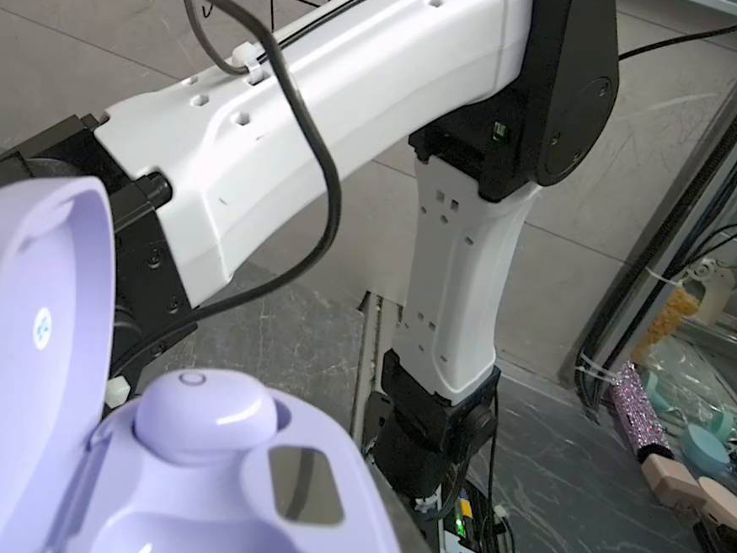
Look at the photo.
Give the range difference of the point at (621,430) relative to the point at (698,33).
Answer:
Roughly 0.127 meters.
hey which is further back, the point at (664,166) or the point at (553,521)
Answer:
The point at (664,166).
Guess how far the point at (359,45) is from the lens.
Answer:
Roughly 0.210 meters.
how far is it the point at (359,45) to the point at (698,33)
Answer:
Roughly 0.632 meters.
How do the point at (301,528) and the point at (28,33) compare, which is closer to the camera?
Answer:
The point at (301,528).
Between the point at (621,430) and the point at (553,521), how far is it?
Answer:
Roughly 0.233 meters.
